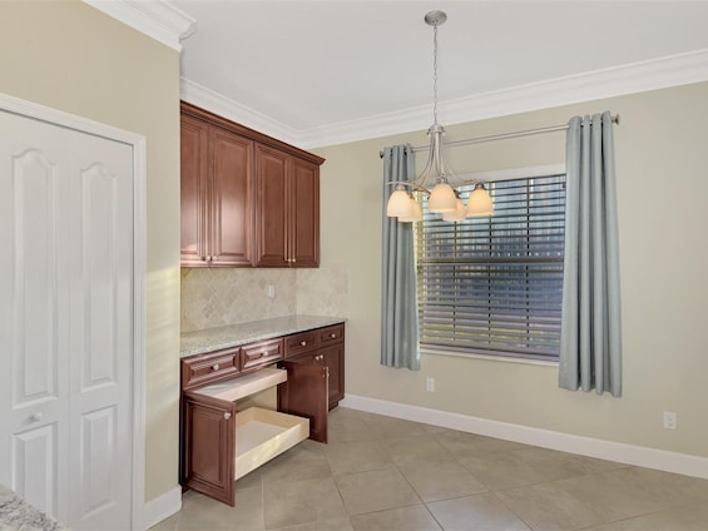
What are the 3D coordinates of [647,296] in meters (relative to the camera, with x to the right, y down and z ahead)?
(2.11, 0.22, 2.90)

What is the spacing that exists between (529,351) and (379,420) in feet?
4.86

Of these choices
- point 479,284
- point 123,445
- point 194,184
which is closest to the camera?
point 123,445

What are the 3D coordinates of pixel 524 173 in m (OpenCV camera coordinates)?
(1.39, -0.75, 3.29)

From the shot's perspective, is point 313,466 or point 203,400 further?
point 313,466

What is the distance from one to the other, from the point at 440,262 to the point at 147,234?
2.40 meters

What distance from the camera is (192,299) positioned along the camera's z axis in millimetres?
3255

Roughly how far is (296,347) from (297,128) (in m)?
2.25

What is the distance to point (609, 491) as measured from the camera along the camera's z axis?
2562 mm

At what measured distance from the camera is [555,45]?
8.62ft

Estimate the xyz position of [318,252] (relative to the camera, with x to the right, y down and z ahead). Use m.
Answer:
(-0.37, -0.14, 4.27)

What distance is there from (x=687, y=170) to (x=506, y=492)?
8.19 feet

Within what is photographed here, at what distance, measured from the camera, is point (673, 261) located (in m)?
2.82

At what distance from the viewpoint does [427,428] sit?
3.57 m

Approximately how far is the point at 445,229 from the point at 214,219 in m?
1.96

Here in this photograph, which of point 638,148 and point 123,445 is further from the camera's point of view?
point 638,148

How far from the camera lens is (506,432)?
3.36 metres

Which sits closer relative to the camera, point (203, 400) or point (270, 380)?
point (203, 400)

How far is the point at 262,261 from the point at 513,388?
2.35 m

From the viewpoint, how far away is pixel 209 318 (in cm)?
341

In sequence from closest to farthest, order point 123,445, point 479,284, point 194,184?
point 123,445 < point 194,184 < point 479,284

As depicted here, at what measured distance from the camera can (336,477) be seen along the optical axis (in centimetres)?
275

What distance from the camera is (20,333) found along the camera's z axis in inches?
69.1
